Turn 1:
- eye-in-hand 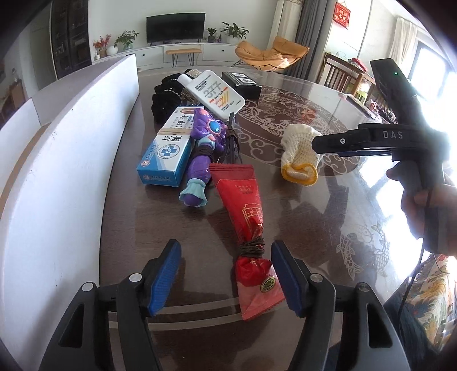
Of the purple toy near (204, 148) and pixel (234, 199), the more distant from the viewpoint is the purple toy near (204, 148).
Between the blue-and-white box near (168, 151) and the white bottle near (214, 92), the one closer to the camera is the blue-and-white box.
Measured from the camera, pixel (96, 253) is 4.3 inches away.
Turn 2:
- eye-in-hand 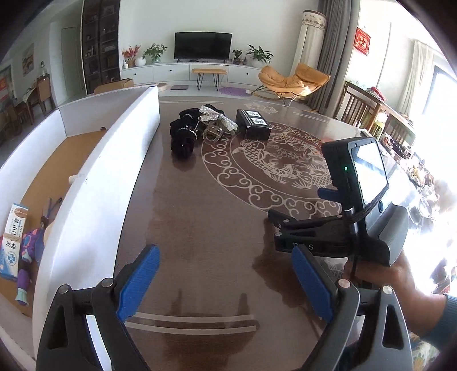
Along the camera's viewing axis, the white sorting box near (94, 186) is 5.2 inches out.
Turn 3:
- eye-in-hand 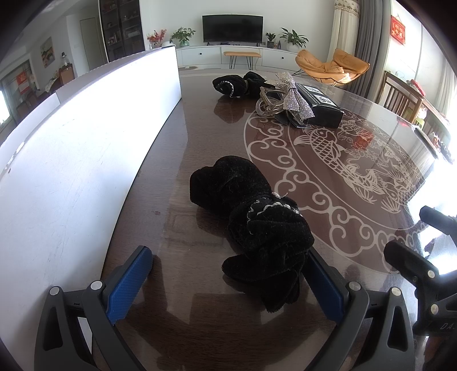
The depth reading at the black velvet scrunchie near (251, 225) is 3.5 inches.
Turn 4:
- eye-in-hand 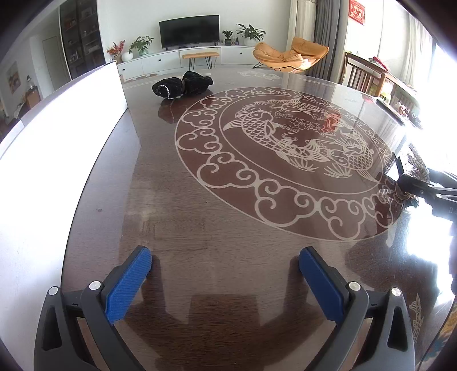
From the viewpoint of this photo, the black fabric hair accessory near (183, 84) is 9.6 inches away.
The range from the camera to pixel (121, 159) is 6.8 inches.
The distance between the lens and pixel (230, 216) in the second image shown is 9.2 inches.
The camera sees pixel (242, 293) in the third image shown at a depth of 3.9 inches.
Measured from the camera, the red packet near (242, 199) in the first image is 4.4 inches away.
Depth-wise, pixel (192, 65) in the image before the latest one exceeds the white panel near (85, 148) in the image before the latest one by 78.5 inches.
